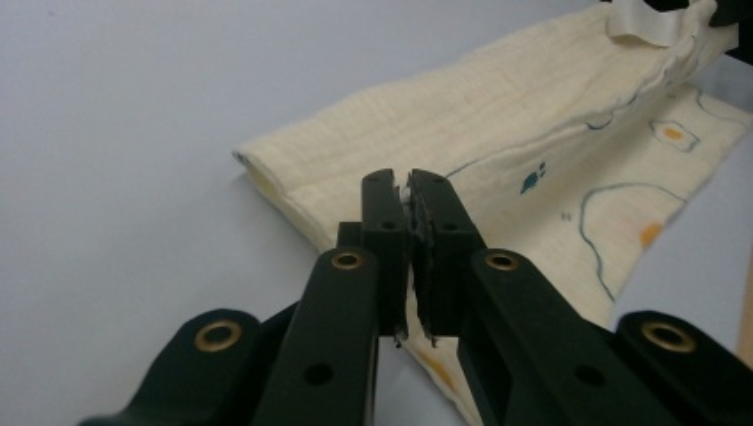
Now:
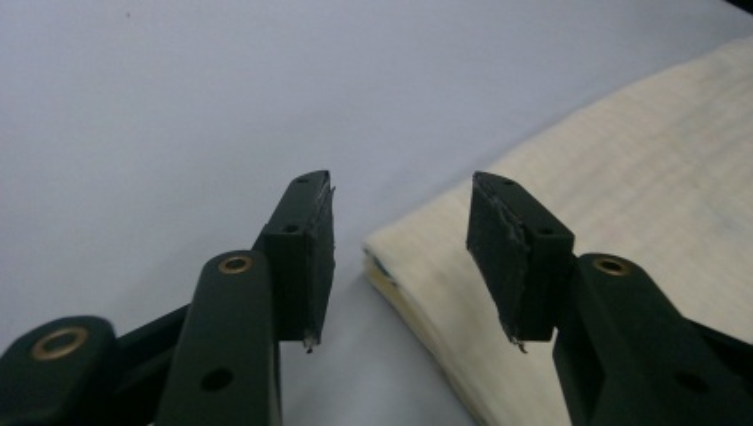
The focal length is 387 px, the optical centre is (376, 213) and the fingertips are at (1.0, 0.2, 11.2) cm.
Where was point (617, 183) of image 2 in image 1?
[458, 101]
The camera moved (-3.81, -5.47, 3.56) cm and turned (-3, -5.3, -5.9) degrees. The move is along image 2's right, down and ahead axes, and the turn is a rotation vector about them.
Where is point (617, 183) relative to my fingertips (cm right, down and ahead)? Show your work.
Same point in image 1: (458, 101)
Lens distortion: small
Without the rotation = (458, 101) rotated by (3, 5.3, 5.9) degrees = (511, 87)
Disparity in x = 511 - 617 = -106 px
Pixels from centre = 511 - 376 = 135 px
Depth = (focal length * move right - pixels from centre * move ahead) / disparity = (387 * (-3.81) - 135 * 3.56) / (-106) = (-1474.47 - 480.6) / (-106) = -1955.07 / (-106) = 18.4 cm
Right of the camera = (x - centre x) * depth / focal length = (617 - 376) * 18.4 / 387 = 11.5 cm
Down from the camera = (y - centre y) * depth / focal length = (183 - 213) * 18.4 / 387 = -1.4 cm
Offset = (right, down, depth) - fingertips = (11.5, -1.4, 18.4) - (1.0, 0.2, 11.2) = (10.5, -1.6, 7.2) cm
Between the fingers? no
